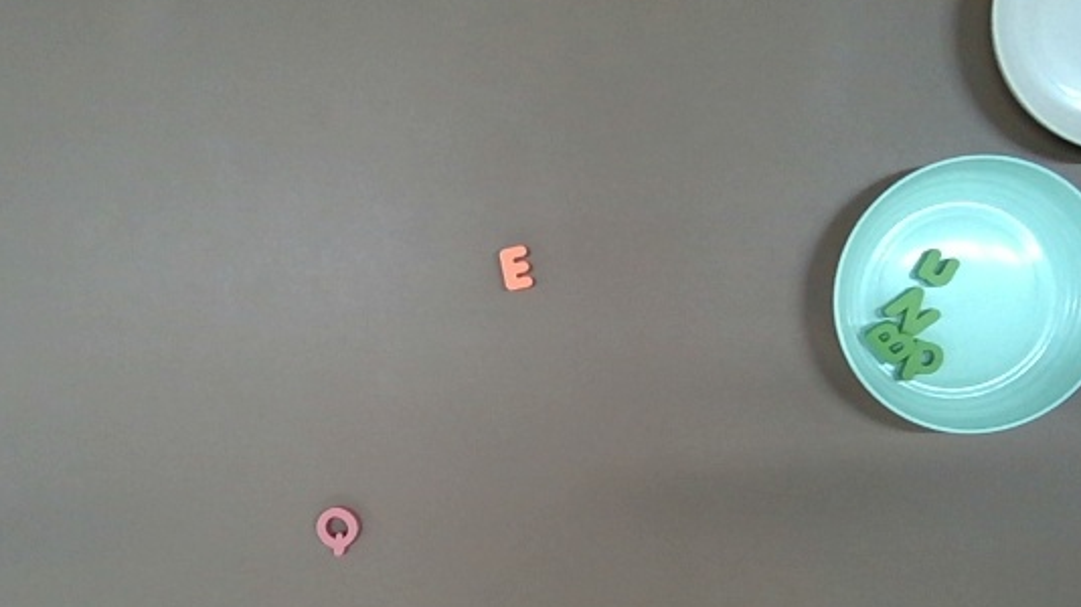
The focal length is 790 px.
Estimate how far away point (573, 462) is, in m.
0.610
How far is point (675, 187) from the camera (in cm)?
58.7
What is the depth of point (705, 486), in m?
0.605
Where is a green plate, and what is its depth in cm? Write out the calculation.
Pixel: (994, 336)
Opposite edges: (977, 156), (977, 431)
Size in the image = 431 - 156 = 275 px
True size ≈ 19.7 cm
Depth = focal length * true size / size in the image = 790 * 19.7 / 275 = 56.6 cm
